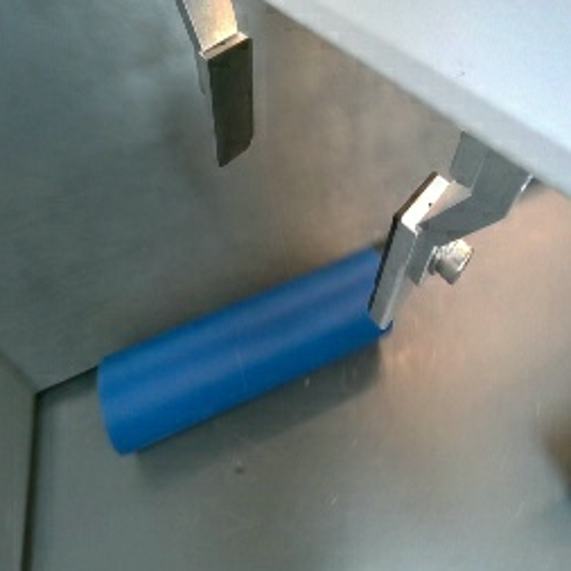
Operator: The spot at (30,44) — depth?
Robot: 19.0 cm
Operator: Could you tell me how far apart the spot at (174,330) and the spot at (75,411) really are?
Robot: 7.9 cm
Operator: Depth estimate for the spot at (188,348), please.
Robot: 17.2 cm
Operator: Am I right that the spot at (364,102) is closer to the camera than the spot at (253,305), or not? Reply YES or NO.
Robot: NO
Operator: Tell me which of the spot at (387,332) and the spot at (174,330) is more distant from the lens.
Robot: The spot at (387,332)
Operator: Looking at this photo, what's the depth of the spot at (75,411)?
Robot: 20.1 cm
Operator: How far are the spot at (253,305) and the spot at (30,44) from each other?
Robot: 16.5 cm
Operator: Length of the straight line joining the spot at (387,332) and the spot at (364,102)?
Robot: 11.3 cm
